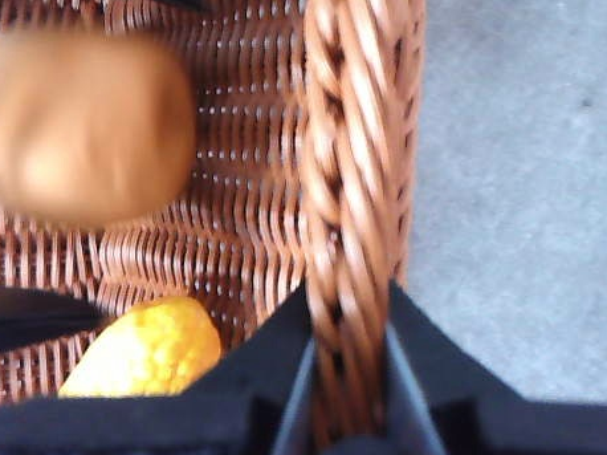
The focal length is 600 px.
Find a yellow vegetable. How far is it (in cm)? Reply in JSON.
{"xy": [147, 352], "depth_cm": 17.3}
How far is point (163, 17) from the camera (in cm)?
21.4
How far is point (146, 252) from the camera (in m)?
0.218
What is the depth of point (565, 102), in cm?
22.3
